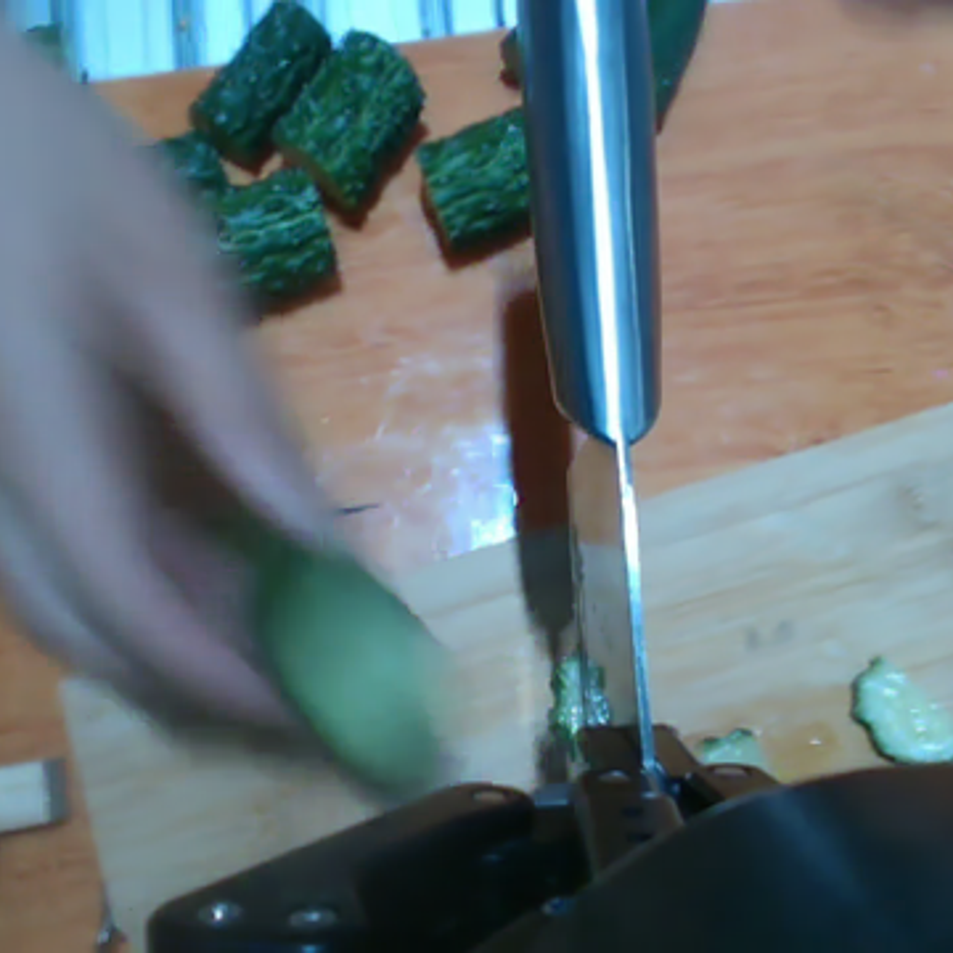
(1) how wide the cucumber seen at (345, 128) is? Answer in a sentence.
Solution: I'd estimate 0.037 m.
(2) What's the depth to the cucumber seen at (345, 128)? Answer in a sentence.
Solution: The cucumber seen at (345, 128) sits about 0.390 m away.
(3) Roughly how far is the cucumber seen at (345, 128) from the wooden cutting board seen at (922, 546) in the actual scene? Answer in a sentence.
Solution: They're about 0.225 m apart.
